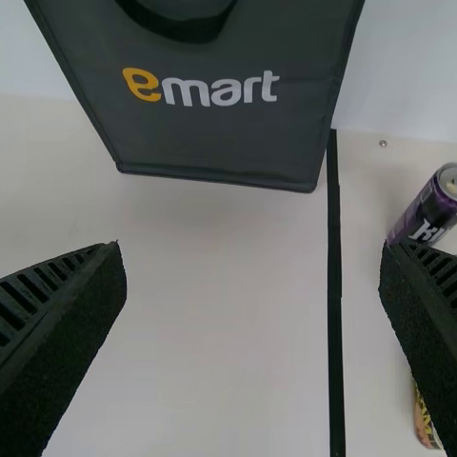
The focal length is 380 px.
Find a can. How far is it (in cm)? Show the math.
Position in the image: (455, 189)
Endpoints: (418, 193), (452, 227)
Apparent span = sqrt((452 - 418)**2 + (227 - 193)**2) = 48 px
Real span ~ 5.5 cm
Depth = focal length * real span / apparent span = 380 * 5.5 / 48 = 43.5 cm
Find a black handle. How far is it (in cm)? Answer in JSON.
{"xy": [197, 29], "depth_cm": 30.3}
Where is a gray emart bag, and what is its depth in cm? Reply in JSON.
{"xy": [195, 89], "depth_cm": 36.8}
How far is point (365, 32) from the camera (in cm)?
48.0
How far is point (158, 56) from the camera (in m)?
0.329
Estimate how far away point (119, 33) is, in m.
0.309
